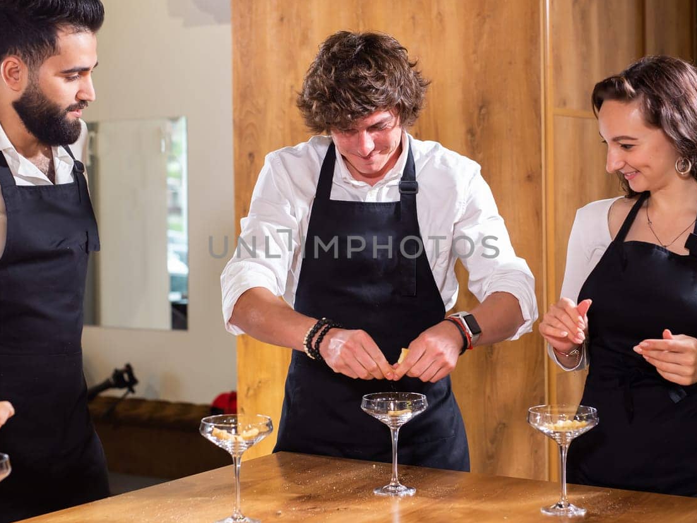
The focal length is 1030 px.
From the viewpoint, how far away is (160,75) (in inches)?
198

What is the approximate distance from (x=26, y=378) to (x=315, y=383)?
0.68 metres

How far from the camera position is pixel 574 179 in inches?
132

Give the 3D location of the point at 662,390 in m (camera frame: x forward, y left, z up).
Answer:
(2.30, -0.70, -0.29)

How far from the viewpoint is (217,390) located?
17.1 ft

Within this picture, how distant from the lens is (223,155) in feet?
16.8

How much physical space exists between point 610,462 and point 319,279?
0.84 m

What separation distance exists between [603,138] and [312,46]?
137cm

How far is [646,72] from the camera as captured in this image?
241 centimetres

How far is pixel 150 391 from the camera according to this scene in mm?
5241

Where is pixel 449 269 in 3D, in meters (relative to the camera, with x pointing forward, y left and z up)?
(2.73, -0.27, -0.02)

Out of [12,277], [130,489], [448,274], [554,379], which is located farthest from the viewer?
[130,489]

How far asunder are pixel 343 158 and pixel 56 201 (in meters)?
0.74

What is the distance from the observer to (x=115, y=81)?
16.7 feet

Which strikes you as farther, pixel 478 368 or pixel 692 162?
pixel 478 368

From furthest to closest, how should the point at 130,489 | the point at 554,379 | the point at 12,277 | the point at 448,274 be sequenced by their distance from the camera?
the point at 130,489 > the point at 554,379 > the point at 448,274 > the point at 12,277

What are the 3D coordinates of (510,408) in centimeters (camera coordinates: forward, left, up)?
(328, -51, -47)

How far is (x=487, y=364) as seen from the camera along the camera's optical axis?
3302 millimetres

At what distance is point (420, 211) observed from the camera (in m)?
2.67

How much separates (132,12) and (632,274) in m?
3.31

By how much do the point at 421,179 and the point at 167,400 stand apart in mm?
2932

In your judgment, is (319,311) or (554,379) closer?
(319,311)

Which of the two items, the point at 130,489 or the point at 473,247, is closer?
the point at 473,247
